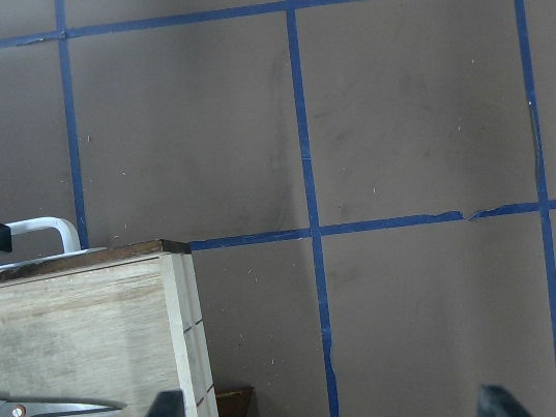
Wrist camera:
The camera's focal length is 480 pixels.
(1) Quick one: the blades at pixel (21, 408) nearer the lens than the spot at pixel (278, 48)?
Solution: Yes.
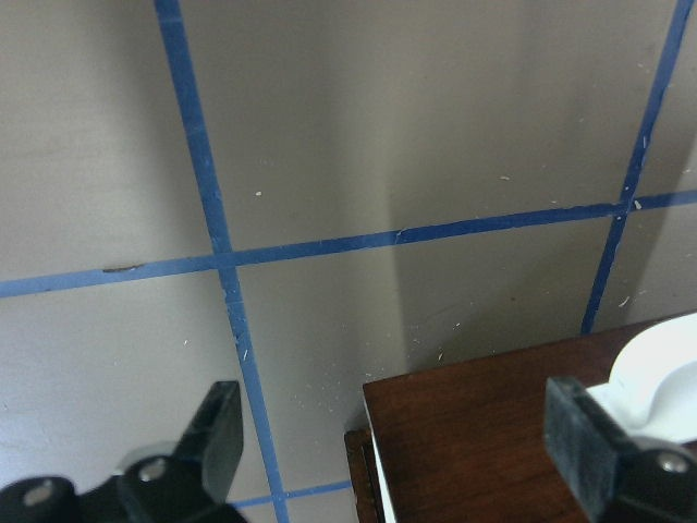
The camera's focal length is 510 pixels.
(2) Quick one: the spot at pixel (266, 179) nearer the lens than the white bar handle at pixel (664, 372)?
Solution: No.
